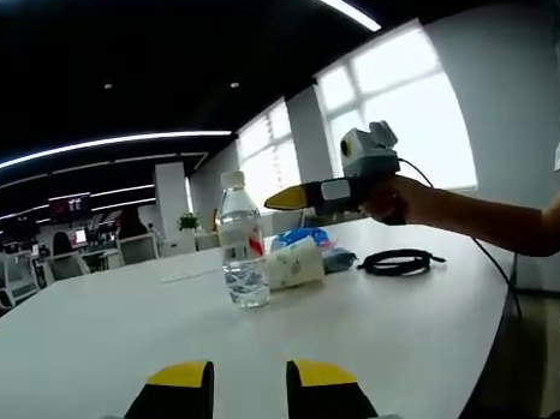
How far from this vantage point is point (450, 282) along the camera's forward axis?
293 mm

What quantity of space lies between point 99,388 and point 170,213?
17.592 feet

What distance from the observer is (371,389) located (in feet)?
0.435

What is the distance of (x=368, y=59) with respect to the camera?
100.19 inches

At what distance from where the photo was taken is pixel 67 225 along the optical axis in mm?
2590

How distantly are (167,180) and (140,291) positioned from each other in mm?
5177

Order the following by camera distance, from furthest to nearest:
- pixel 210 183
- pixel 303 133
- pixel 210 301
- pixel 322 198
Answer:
pixel 210 183 → pixel 303 133 → pixel 210 301 → pixel 322 198

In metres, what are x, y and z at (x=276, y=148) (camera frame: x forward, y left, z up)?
(4.234, 0.042, 1.043)

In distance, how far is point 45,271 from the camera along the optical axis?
1798 mm

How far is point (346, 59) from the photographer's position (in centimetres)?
279.0

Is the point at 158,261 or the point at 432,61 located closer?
the point at 158,261

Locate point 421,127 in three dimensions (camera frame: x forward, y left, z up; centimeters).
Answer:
(222.8, -145.0, 87.3)

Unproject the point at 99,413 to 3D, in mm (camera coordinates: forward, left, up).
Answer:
(104, 132, -147)

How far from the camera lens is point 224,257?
12.81 inches

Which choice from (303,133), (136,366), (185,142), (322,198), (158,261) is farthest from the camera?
(185,142)

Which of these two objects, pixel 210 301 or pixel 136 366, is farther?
pixel 210 301

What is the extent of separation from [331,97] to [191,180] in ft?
13.467

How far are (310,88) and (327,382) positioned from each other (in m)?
3.764

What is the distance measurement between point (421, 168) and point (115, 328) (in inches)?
107.16

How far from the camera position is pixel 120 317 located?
31.4cm

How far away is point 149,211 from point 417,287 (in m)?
5.645

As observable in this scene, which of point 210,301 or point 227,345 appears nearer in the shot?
point 227,345

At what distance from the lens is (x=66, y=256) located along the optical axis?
76.93 inches
